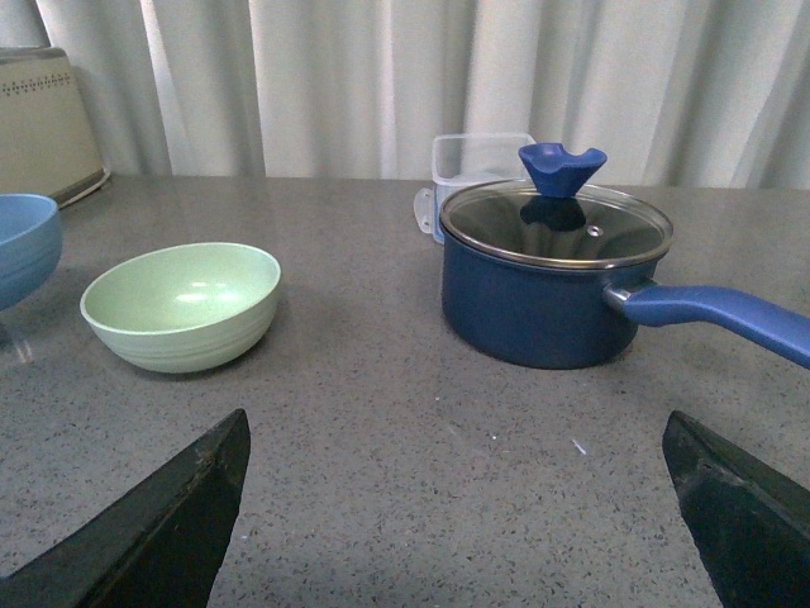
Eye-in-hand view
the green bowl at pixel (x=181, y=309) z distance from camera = 418 mm
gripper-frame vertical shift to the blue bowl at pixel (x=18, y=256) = 78 mm down
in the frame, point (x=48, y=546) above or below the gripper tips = below
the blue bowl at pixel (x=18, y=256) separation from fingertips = 394 mm
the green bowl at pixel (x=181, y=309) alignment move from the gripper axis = 195 mm left; 139 mm down
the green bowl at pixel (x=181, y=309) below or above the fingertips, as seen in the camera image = above
